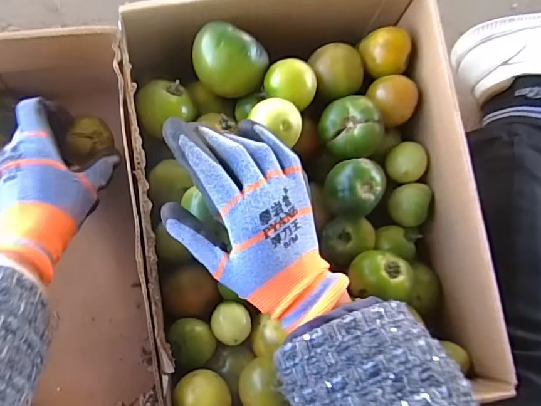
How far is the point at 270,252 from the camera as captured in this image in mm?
318

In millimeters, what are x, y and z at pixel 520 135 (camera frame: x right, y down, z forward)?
(244, -62, 525)

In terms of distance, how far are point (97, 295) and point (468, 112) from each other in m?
0.46

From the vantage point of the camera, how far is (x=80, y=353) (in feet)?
1.38

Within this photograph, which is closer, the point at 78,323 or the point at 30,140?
the point at 30,140

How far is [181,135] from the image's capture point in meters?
0.32

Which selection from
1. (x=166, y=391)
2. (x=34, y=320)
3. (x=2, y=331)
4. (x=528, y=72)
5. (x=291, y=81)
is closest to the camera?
(x=2, y=331)

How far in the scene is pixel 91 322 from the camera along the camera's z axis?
42.8 cm

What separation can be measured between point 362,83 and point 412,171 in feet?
0.30

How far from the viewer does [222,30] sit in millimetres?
413

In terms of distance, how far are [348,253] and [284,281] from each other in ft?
0.38

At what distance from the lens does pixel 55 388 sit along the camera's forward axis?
1.334 ft

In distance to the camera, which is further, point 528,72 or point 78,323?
point 528,72

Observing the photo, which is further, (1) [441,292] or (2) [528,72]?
(2) [528,72]

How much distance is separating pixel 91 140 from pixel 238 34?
6.06 inches

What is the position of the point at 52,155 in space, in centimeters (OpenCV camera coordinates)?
(-17.1, -3.7, 35.2)

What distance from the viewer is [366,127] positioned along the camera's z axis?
0.43 m

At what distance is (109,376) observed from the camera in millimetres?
419

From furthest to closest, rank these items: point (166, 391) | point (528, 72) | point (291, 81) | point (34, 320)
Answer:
point (528, 72) → point (291, 81) → point (166, 391) → point (34, 320)

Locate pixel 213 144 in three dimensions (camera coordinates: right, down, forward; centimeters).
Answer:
(-4.1, -3.9, 33.2)

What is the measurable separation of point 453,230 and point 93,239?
0.33 m

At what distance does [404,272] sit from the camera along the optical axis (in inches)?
15.66

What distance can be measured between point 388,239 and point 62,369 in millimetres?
330
